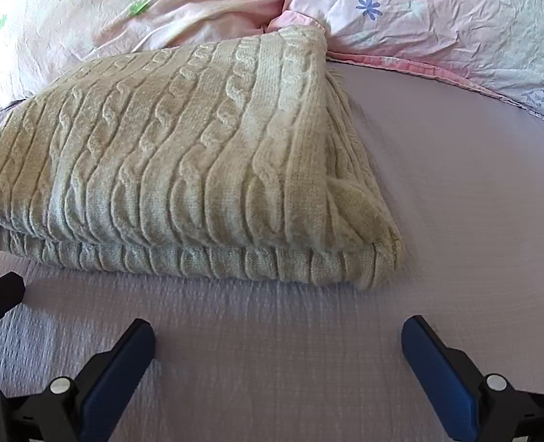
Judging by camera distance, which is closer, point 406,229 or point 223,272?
point 223,272

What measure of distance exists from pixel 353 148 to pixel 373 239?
0.055m

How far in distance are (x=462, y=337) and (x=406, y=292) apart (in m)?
0.033

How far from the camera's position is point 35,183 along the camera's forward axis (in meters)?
0.104

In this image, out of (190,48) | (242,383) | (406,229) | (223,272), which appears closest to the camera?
(242,383)

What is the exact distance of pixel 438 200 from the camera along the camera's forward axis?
0.152 meters

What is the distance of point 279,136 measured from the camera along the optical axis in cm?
9.5

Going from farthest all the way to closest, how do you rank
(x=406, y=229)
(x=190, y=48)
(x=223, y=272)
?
1. (x=190, y=48)
2. (x=406, y=229)
3. (x=223, y=272)

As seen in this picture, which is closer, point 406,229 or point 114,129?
point 114,129

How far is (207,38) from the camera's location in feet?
0.845

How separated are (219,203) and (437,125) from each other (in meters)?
0.207

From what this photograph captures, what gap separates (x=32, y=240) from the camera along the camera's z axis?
4.65 inches

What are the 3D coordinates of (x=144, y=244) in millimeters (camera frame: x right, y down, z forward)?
(-48, 8, 105)

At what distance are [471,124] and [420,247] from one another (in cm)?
17.2

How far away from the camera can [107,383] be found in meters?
0.067

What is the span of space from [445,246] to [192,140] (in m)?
0.128

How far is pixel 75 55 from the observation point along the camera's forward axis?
0.822ft

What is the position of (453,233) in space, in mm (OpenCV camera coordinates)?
(96, 5, 137)

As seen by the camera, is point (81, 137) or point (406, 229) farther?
point (406, 229)

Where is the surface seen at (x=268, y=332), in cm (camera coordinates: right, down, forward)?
(-0.2, 4.3, 11.0)

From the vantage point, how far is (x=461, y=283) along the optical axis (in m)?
0.118

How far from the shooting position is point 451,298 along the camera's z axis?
0.371 feet

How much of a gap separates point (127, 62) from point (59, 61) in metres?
0.204
